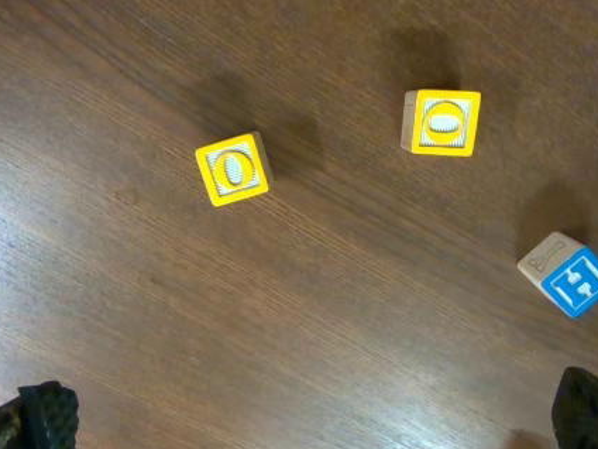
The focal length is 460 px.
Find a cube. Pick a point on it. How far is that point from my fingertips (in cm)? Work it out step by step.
Where the fingertips would meet: pixel (296, 405), depth: about 9.5 cm
Cube: pixel (562, 266), depth: about 23.8 cm
Forward = object depth - fingertip depth = 23.8 - 9.5 = 14.3 cm
Right of the fingertips: about 13.8 cm
Down from the fingertips: about -2.2 cm
Distance = sqrt(forward^2 + right^2 + down^2) = sqrt(14.3^2 + 13.8^2 + (-2.2)^2) = 20.0 cm
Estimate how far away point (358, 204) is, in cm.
26.4
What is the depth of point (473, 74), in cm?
24.2
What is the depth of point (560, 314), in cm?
27.8
